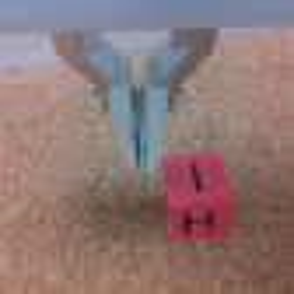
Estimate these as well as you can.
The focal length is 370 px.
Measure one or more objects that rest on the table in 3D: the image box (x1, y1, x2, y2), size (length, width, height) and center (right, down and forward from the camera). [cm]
- red cube: [161, 150, 234, 238], [3.6, 3.5, 3.6], [2.7, 2.9, 21.1] cm

